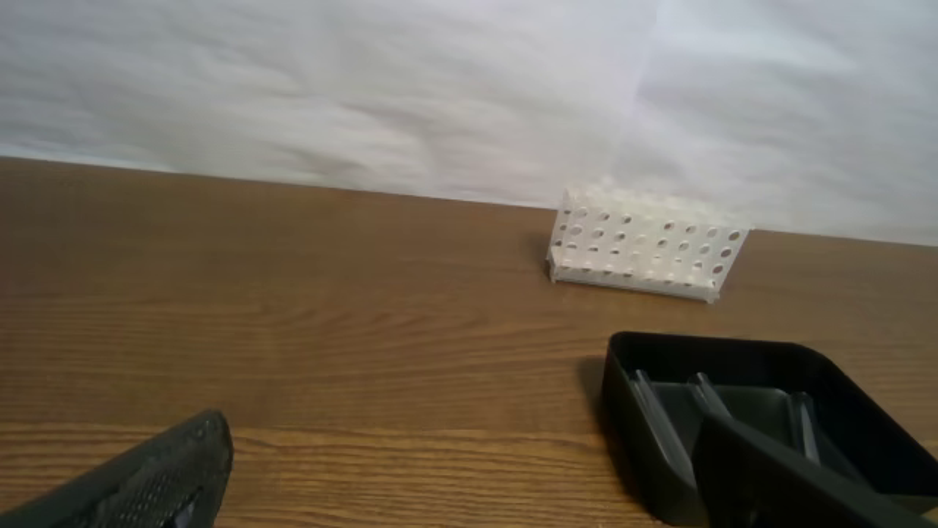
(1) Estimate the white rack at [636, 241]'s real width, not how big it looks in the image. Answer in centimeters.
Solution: About 9.8cm
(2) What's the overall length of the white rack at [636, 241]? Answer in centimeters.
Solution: About 18.9cm
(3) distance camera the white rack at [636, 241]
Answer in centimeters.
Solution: About 48.0cm
